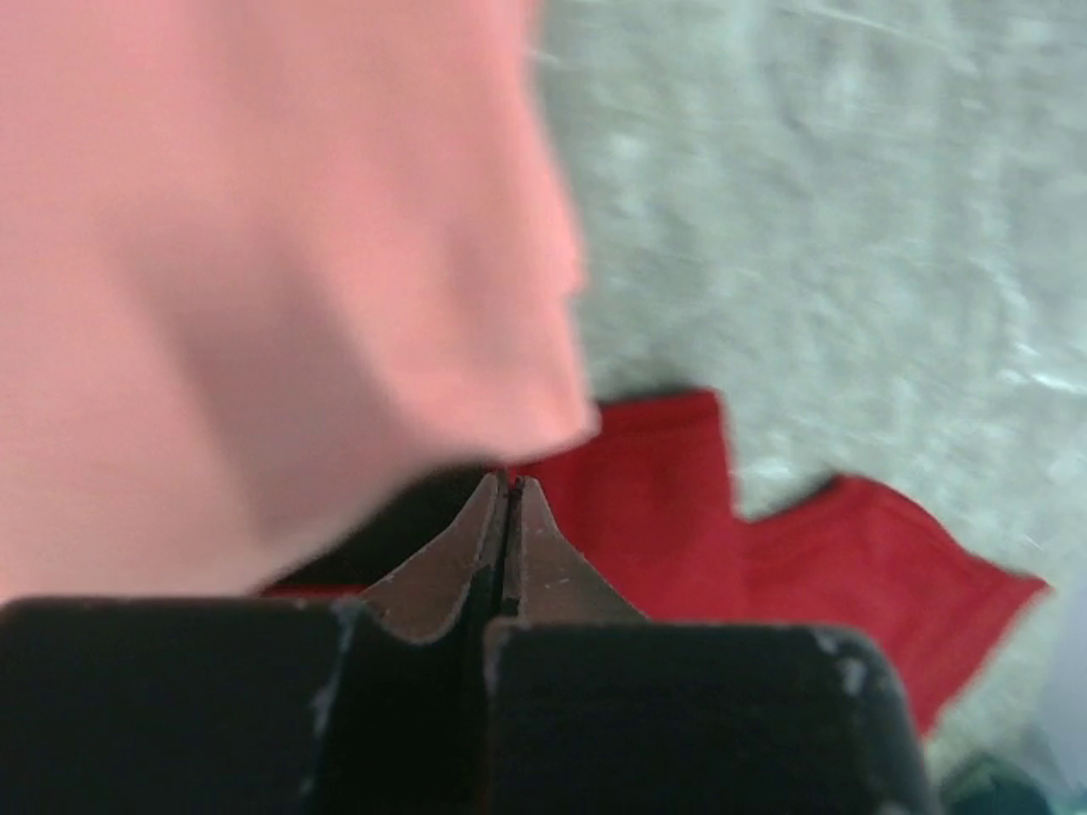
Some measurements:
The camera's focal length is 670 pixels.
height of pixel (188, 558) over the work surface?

Roughly 0.7 in

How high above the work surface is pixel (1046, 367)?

Roughly 0.0 in

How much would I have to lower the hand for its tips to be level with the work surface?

Roughly 1.6 in

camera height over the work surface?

Roughly 6.0 in

